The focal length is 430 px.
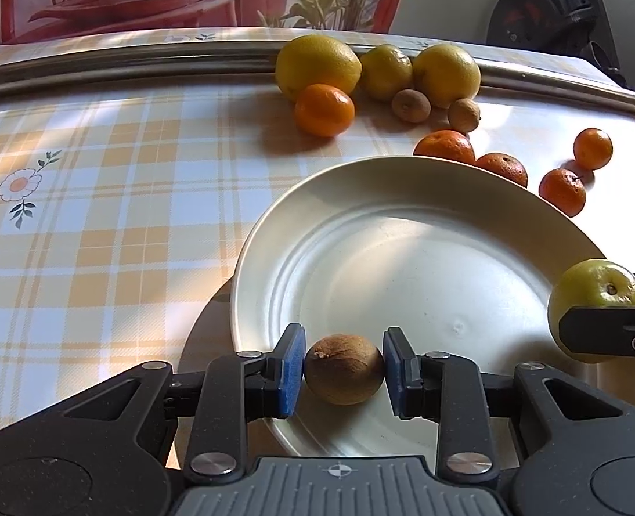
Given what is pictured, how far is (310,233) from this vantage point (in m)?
0.208

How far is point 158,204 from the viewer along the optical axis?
227 mm

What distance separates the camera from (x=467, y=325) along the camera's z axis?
0.635ft

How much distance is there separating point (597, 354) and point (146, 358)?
0.181m

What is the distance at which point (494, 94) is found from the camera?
37.9cm

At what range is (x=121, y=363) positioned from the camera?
0.164m

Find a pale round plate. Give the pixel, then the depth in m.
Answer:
(407,259), 0.217 m

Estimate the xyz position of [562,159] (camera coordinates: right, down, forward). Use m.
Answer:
(0.206, -0.081, 0.318)

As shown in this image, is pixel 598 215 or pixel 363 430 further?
pixel 598 215

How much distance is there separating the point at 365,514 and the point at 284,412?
55 millimetres

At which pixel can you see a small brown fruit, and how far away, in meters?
(345, 369), 0.136 meters

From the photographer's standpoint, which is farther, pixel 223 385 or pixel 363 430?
pixel 363 430

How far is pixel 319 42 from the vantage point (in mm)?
280

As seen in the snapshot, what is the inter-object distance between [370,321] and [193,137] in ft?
0.557

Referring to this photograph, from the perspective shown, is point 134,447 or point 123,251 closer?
point 134,447

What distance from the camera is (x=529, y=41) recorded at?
3.628 feet

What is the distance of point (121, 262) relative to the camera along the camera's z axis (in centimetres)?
19.8

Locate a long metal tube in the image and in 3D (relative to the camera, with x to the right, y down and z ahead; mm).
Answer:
(88, 73), at (-188, -146, 294)

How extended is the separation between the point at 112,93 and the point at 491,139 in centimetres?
30.6

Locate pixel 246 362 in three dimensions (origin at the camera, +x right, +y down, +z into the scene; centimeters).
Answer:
(-1.8, 2.6, 10.6)
